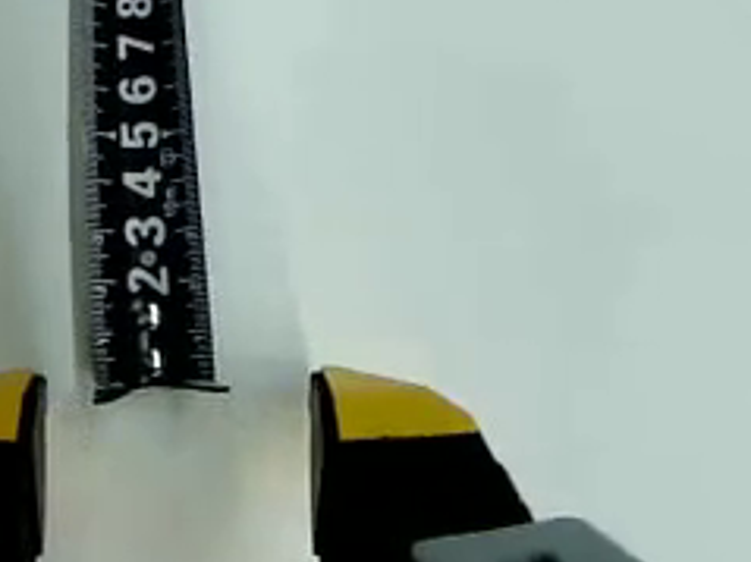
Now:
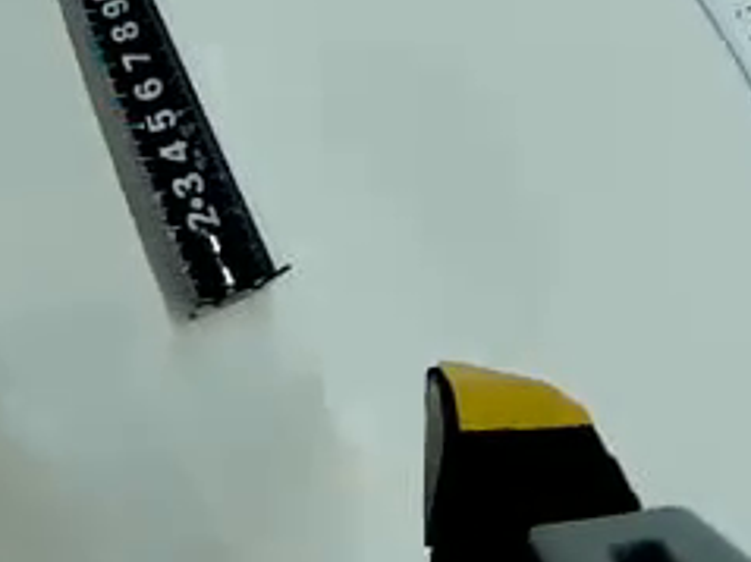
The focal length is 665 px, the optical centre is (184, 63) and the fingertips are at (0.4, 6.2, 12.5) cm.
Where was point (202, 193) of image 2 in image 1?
[159, 246]
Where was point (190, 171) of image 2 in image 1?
[153, 213]
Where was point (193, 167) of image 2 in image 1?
[158, 210]
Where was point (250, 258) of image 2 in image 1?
[189, 349]
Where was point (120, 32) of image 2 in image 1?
[128, 4]
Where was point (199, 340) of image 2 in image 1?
[102, 419]
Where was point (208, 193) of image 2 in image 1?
[167, 249]
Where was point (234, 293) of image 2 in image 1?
[153, 386]
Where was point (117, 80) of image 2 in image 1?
[102, 67]
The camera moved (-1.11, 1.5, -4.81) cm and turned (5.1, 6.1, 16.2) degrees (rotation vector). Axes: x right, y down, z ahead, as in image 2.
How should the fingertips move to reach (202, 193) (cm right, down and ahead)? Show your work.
In image 1: (159, 246)
Lens distortion: small
Corrected for the turn = (159, 246) rotated by (-5.1, -6.1, -16.2) degrees = (149, 322)
Parallax in y = 322 - 193 = 129 px
Pixels from centre = 322 - 63 = 259 px
Depth = (focal length * move down - pixels from centre * move ahead) / parallax = (665 * 1.5 - 259 * (-4.81)) / 129 = (997.5 - (-1245.79)) / 129 = 2243.29 / 129 = 17.4 cm
Right of the camera = (x - centre x) * depth / focal length = (202 - 184) * 17.4 / 665 = 0.5 cm
Down from the camera = (y - centre y) * depth / focal length = (193 - 63) * 17.4 / 665 = 3.4 cm
Offset = (right, down, depth) - fingertips = (0.5, 3.4, 17.4) - (0.4, 6.2, 12.5) = (0.1, -2.8, 4.9) cm
If I closed now, would that point be between the fingertips? no
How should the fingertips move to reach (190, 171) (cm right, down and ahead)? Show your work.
In image 1: (153, 213)
Lens distortion: small
Corrected for the turn = (153, 213) rotated by (-5.1, -6.1, -16.2) degrees = (134, 290)
Parallax in y = 290 - 171 = 119 px
Pixels from centre = 290 - 63 = 227 px
Depth = (focal length * move down - pixels from centre * move ahead) / parallax = (665 * 1.5 - 227 * (-4.81)) / 119 = (997.5 - (-1091.87)) / 119 = 2089.37 / 119 = 17.6 cm
Right of the camera = (x - centre x) * depth / focal length = (190 - 184) * 17.6 / 665 = 0.2 cm
Down from the camera = (y - centre y) * depth / focal length = (171 - 63) * 17.6 / 665 = 2.9 cm
Offset = (right, down, depth) - fingertips = (0.2, 2.9, 17.6) - (0.4, 6.2, 12.5) = (-0.2, -3.3, 5.1) cm
If I closed now, would that point be between the fingertips? no
